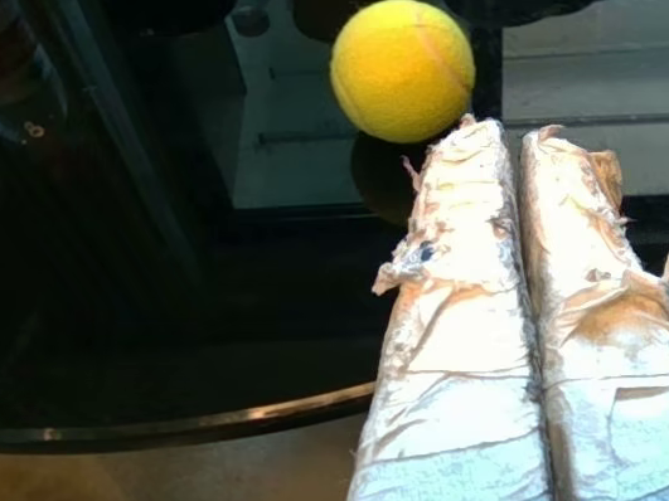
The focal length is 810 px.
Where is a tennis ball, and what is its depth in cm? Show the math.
Pixel: (401, 71)
Edge pixels: (351, 123), (455, 18)
Apparent size = √((455 - 351)² + (123 - 18)²) = 148 px
Physical size ≈ 6.7 cm
Depth = focal length · physical size / apparent size = 810 · 6.7 / 148 = 36.7 cm
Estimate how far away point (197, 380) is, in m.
0.322
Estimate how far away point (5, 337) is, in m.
0.338
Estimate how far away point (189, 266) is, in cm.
35.8
